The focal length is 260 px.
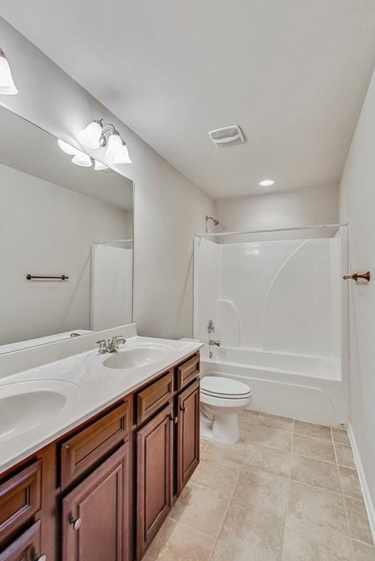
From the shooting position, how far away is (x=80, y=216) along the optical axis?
5.07 ft

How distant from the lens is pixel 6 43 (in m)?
1.21

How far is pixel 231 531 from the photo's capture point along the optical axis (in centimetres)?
132

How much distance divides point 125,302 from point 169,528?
1335 millimetres

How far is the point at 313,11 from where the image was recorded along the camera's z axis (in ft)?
3.88

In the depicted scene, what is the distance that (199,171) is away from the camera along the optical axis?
9.22 ft

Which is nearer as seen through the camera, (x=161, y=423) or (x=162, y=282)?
(x=161, y=423)

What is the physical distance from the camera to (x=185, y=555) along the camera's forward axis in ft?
3.89

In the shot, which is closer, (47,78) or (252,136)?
(47,78)

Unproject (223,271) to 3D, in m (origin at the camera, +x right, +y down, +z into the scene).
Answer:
(0.49, -0.12, 3.58)

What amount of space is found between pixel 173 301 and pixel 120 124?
152 cm

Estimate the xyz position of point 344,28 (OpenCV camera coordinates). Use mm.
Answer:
(723, -1164, 1255)

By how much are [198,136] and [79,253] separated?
139 cm

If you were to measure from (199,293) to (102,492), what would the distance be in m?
2.27

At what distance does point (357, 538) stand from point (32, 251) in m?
2.16

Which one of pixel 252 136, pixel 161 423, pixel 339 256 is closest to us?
pixel 161 423

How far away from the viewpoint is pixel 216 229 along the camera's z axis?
12.5ft

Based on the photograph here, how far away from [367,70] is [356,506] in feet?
8.06

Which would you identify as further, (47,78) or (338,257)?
(338,257)

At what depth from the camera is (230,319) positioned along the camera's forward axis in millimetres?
3482

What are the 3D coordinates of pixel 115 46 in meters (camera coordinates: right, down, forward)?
(-0.36, -1.17, 1.35)

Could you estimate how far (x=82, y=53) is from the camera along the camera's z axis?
54.2 inches

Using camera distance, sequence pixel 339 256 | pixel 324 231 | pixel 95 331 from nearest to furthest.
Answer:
pixel 95 331
pixel 339 256
pixel 324 231
